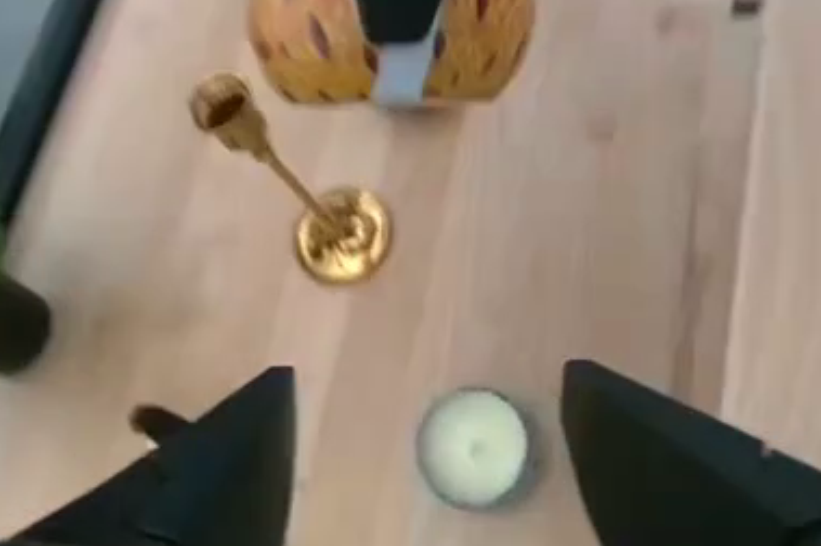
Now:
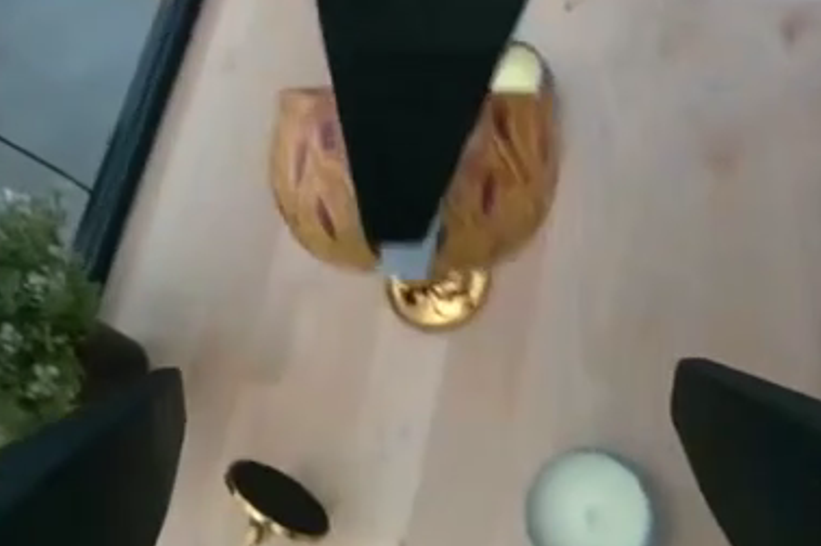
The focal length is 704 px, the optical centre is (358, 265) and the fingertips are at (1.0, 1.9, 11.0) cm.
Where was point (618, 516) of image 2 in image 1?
[499, 448]
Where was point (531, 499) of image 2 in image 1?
[422, 434]
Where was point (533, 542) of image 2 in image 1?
[423, 472]
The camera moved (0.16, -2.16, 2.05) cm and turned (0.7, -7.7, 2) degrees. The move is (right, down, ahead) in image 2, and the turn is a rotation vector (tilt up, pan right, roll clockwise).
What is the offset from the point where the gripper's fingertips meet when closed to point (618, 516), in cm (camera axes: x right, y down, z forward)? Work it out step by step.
Same point in image 1: (499, 448)
Lens distortion: small
Corrected for the turn = (499, 448) rotated by (-0.7, 7.7, -2) degrees = (608, 457)
Parallax in y = 457 - 516 = -59 px
Pixels from centre = 457 - 265 = 192 px
Depth = (focal length × move down - pixels from centre × move ahead) / parallax = (704 × (-2.16) - 192 × 2.05) / (-59) = (-1520.64 - 393.6) / (-59) = -1914.24 / (-59) = 32.4 cm
Right of the camera ≈ 12.1 cm
Down from the camera ≈ 11.7 cm
Offset = (right, down, depth) - fingertips = (12.1, 11.7, 32.4) - (1.0, 1.9, 11.0) = (11.1, 9.8, 21.4) cm
Would closing now pinch that exact spot? no
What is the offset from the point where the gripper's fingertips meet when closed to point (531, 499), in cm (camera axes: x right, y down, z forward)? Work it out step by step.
Same point in image 1: (422, 434)
Lens distortion: small
Corrected for the turn = (422, 434) rotated by (-0.7, 7.7, -2) degrees = (526, 443)
Parallax in y = 443 - 499 = -56 px
Pixels from centre = 443 - 265 = 178 px
Depth = (focal length × move down - pixels from centre × move ahead) / parallax = (704 × (-2.16) - 178 × 2.05) / (-56) = (-1520.64 - 364.9) / (-56) = -1885.54 / (-56) = 33.7 cm
Right of the camera = (x - centre x) × depth / focal length = (531 - 358) × 33.7 / 704 = 8.3 cm
Down from the camera = (y - centre y) × depth / focal length = (499 - 265) × 33.7 / 704 = 11.2 cm
Offset = (right, down, depth) - fingertips = (8.3, 11.2, 33.7) - (1.0, 1.9, 11.0) = (7.3, 9.3, 22.7) cm
Would closing now pinch that exact spot? no
